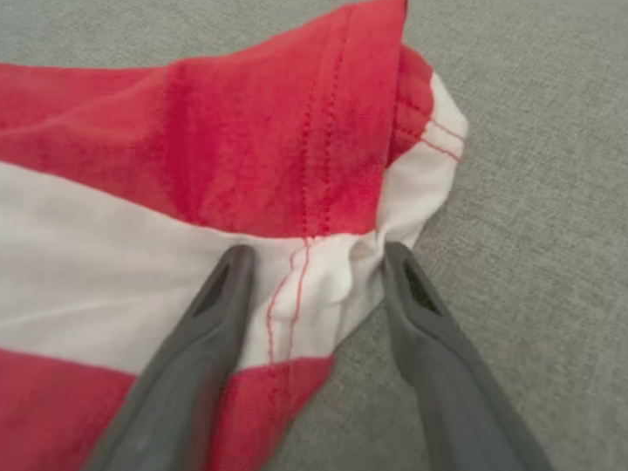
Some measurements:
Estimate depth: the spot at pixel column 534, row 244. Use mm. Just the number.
100

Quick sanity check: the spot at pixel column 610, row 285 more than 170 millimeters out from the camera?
no

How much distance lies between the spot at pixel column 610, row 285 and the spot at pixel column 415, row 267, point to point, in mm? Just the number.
44

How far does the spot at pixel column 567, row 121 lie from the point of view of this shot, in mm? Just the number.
122

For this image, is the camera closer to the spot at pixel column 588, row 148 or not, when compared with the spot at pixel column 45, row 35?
yes

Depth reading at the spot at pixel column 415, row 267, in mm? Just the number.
96

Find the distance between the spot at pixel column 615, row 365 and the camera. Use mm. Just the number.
83

